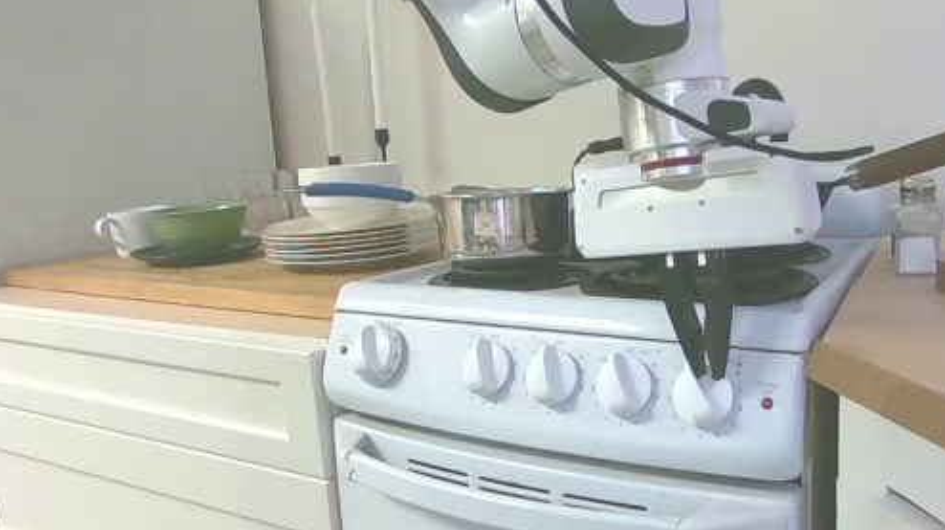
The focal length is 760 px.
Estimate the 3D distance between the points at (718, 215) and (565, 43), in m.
0.170
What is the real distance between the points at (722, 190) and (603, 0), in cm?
16.5
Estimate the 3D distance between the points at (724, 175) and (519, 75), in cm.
16.4
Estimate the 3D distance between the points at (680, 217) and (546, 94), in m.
0.136
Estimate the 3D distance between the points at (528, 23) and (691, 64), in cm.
12.5
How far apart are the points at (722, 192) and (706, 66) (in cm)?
9.2
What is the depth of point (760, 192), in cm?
53.2
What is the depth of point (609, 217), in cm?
61.1
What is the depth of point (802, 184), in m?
0.515
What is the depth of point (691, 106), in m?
0.537
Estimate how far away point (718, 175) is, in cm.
55.3
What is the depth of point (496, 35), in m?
0.523
